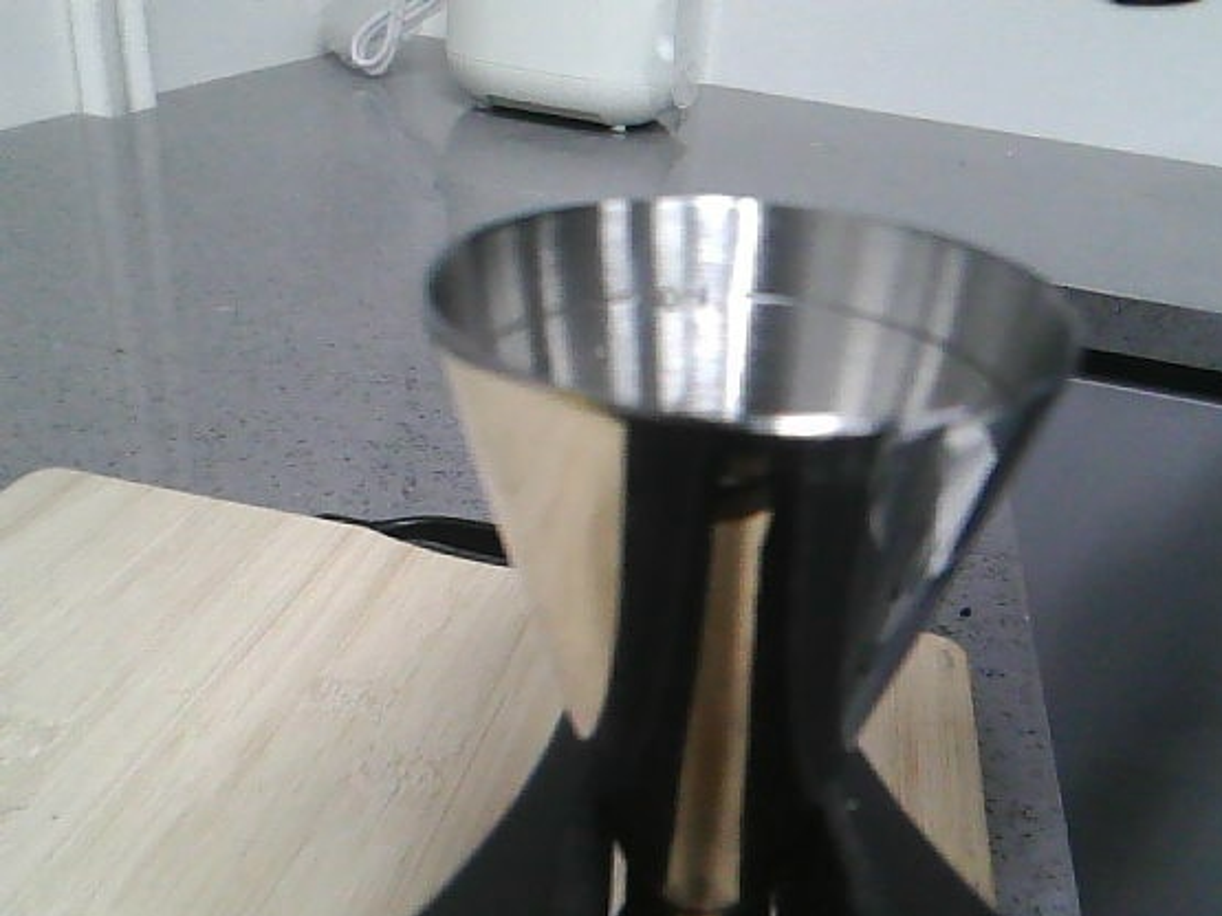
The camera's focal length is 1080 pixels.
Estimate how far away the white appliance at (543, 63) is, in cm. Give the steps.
Physical span ~ 22.0 cm
Edge pixels: (450, 63), (699, 63)
Span in pixels = 699 - 450 = 249 px
Distance from the camera = focal length * physical span / span in pixels = 1080 * 22.0 / 249 = 95.4 cm
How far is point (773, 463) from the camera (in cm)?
6.4
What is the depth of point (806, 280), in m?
0.113
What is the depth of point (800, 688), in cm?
7.6
